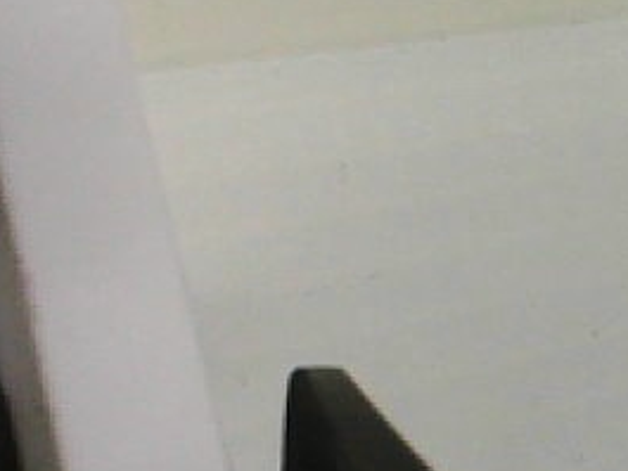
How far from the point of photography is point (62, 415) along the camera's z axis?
9.6 centimetres

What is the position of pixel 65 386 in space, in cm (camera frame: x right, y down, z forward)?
(-2.1, 1.3, 9.6)

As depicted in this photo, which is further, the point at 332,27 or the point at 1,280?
the point at 332,27

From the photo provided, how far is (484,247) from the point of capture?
1.277 ft

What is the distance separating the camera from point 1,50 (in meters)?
0.10

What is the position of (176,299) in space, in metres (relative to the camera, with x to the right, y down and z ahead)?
(-0.012, 0.006, 0.101)

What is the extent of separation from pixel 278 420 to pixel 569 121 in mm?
160

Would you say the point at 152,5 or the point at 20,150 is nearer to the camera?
the point at 20,150

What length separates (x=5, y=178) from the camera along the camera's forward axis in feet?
0.33

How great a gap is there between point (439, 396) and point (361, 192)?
0.217 feet

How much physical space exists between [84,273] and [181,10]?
0.23 meters

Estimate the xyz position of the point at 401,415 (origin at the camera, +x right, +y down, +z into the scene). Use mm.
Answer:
(25, 53, 353)

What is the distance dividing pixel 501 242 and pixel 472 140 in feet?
0.12

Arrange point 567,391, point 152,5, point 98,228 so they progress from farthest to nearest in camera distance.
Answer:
point 567,391 → point 152,5 → point 98,228

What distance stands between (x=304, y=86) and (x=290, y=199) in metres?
0.04

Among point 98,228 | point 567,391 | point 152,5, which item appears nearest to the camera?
point 98,228

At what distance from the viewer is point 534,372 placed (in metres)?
0.38

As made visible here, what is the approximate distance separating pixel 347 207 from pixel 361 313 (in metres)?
0.03

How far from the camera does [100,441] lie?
96mm

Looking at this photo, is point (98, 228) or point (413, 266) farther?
point (413, 266)

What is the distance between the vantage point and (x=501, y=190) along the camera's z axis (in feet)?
1.31

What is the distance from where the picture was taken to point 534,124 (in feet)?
1.36

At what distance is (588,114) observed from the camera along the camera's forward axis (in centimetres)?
42.7
